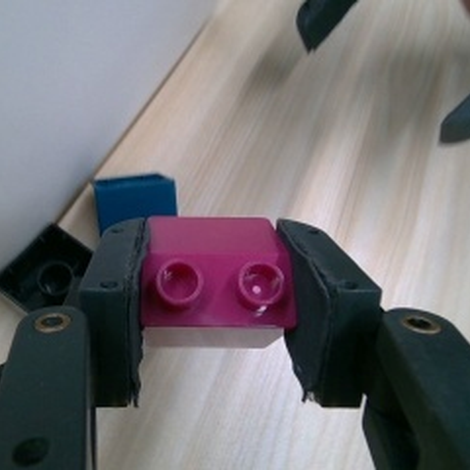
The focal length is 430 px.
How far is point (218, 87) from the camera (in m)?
0.241
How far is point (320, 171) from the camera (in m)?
0.219
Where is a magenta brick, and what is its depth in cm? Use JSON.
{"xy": [218, 290], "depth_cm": 8.8}
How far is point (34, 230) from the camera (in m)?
0.155
